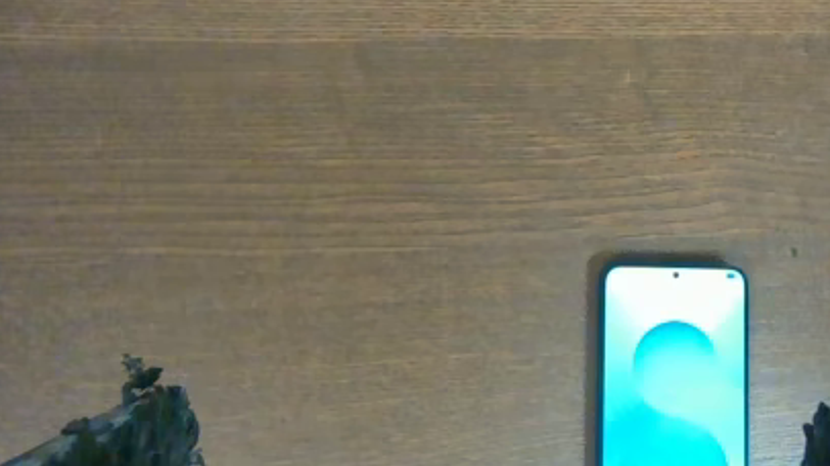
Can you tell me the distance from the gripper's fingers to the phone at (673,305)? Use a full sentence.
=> The Euclidean distance from the gripper fingertips to the phone at (673,305) is 250 millimetres.
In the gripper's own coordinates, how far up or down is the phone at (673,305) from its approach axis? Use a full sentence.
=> For the arm to point straight at the phone at (673,305), its up/down shift in gripper coordinates is 120 millimetres down.
